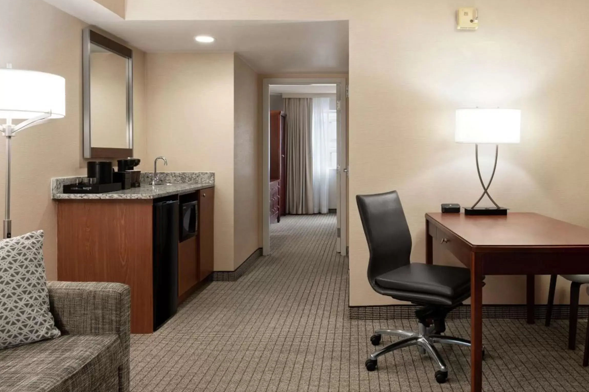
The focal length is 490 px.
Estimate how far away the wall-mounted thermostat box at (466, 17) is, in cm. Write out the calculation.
Opposite edges: (467, 7), (467, 30)
Physical size ≈ 15.7 cm
Apparent size = 30 - 7 = 23 px
Distance from the camera = focal length · physical size / apparent size = 490 · 15.7 / 23 = 334.5 cm
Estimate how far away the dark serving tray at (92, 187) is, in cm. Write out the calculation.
Opposite edges: (62, 189), (121, 187)
Physical size ≈ 39.1 cm
Apparent size = √((121 - 62)² + (189 - 187)²) = 59 px
Distance from the camera = focal length · physical size / apparent size = 490 · 39.1 / 59 = 324.7 cm
